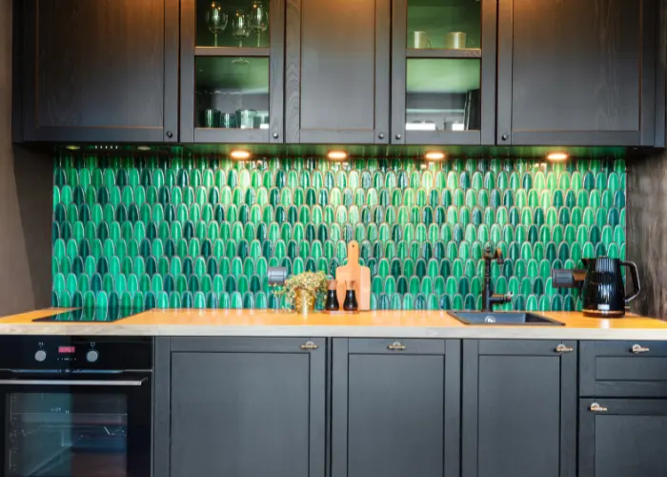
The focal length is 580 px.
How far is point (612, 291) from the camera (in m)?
2.600
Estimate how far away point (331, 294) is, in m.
2.686
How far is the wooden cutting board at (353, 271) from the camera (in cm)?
279.3
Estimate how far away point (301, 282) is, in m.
2.668
